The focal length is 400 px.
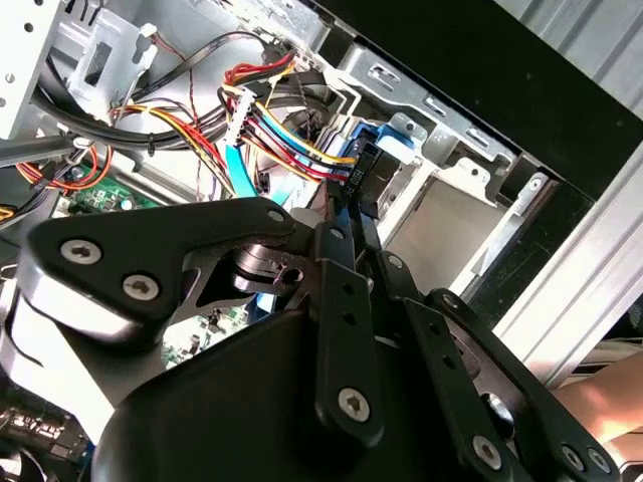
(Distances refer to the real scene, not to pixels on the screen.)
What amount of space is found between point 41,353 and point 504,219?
0.172 metres

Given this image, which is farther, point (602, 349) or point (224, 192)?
point (602, 349)

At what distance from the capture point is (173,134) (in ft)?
0.870

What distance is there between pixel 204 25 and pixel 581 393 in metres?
0.500

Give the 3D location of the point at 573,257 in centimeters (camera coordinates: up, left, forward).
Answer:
(-1.8, -24.2, 37.6)

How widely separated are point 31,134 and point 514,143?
0.268m

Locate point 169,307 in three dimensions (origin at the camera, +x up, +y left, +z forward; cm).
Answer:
(-1.2, 2.6, 6.9)

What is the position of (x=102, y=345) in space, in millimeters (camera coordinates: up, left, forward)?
(-18, 37, 67)

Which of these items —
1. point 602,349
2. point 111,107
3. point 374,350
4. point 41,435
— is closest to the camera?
point 374,350

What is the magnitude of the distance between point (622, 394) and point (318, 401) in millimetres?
473

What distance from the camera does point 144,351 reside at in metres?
0.070

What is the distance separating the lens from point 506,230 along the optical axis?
178 mm

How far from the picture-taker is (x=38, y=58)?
0.496 ft

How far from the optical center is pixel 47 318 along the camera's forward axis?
65mm

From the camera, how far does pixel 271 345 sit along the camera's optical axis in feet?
0.249

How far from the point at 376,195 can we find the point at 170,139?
15.8 centimetres

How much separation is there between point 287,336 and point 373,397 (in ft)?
0.070

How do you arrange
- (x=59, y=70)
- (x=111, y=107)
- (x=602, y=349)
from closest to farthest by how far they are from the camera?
(x=111, y=107) → (x=59, y=70) → (x=602, y=349)

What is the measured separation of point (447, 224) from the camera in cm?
25.5

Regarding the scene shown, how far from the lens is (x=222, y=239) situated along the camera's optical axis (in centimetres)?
9.2

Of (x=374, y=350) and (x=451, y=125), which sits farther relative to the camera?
(x=451, y=125)

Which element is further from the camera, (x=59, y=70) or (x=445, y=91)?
(x=59, y=70)

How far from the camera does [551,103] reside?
6.13 inches
